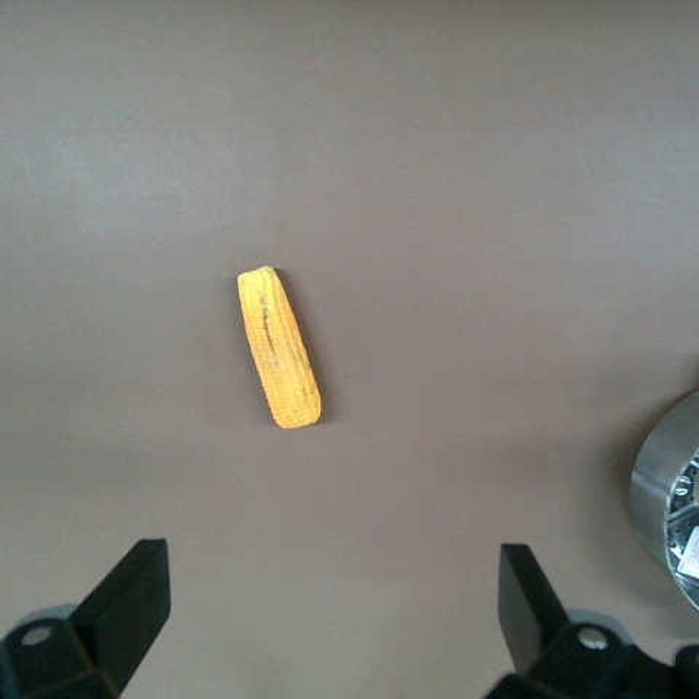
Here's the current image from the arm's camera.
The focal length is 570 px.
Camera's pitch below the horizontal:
80 deg
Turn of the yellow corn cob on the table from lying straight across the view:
73 deg
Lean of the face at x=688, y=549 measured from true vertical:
82 deg
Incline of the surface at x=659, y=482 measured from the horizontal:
88 deg
